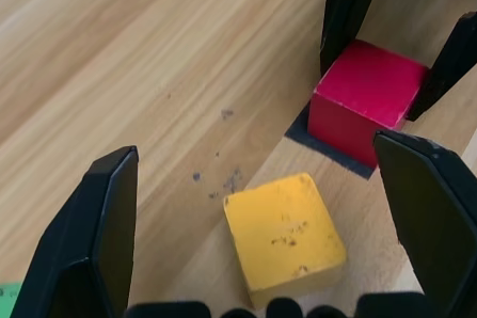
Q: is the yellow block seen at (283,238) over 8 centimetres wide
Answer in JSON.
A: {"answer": false}
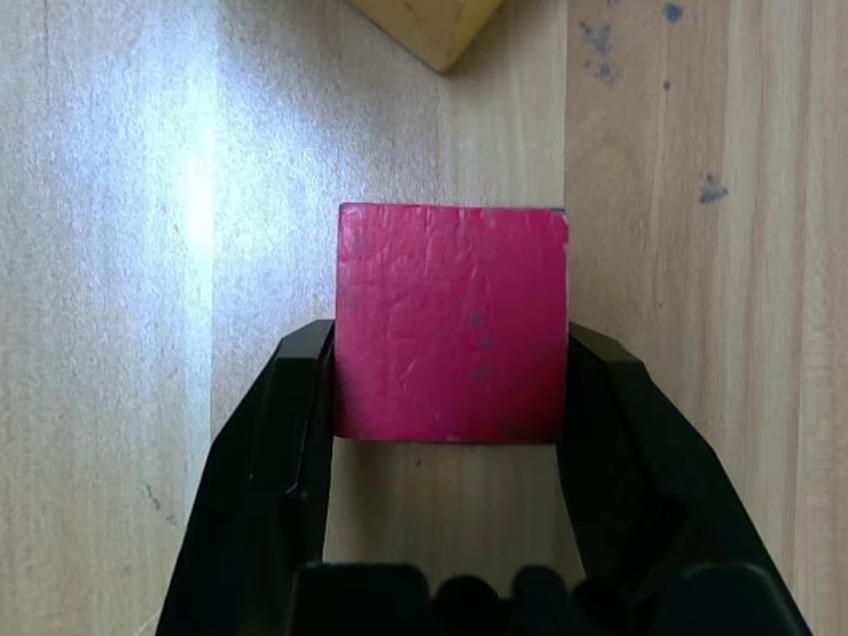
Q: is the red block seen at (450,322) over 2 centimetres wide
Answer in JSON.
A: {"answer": true}
